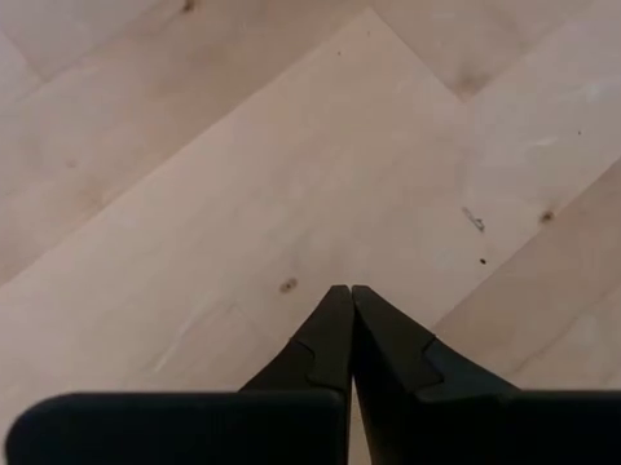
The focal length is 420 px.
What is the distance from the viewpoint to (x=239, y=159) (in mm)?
135

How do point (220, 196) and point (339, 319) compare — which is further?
point (220, 196)

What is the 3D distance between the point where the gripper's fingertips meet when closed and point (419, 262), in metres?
0.033

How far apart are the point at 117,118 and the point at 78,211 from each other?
0.033m

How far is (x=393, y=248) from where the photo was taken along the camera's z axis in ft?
0.430

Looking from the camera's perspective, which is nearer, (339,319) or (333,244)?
(339,319)

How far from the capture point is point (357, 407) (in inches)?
4.80

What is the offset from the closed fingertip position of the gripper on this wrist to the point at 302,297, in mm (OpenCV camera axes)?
(-13, 0, 19)

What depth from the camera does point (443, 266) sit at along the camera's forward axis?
13.0 centimetres

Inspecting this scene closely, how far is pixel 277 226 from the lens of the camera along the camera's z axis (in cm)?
13.2

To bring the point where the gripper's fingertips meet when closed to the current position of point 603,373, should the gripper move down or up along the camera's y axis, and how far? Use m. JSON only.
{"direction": "down", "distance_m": 0.023}

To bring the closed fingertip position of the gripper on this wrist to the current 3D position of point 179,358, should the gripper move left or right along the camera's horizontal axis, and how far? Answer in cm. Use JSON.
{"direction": "left", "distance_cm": 5.0}

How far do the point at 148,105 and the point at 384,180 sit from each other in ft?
0.267

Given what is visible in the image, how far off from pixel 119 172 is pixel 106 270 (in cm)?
3.1

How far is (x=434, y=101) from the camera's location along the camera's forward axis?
14.0 centimetres

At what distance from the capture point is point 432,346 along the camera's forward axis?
7.1 centimetres

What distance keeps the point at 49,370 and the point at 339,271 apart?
0.091 m

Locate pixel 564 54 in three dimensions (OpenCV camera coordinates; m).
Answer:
(0.088, -0.061, 0.143)

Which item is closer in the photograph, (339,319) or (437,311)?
(339,319)

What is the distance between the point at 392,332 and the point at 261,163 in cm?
7.7

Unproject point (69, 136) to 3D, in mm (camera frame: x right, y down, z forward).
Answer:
(-78, -31, 136)

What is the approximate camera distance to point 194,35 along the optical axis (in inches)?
5.61

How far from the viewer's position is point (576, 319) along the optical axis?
12.8cm

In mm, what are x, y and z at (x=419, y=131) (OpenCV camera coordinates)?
(36, -33, 138)

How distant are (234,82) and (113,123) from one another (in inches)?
1.65
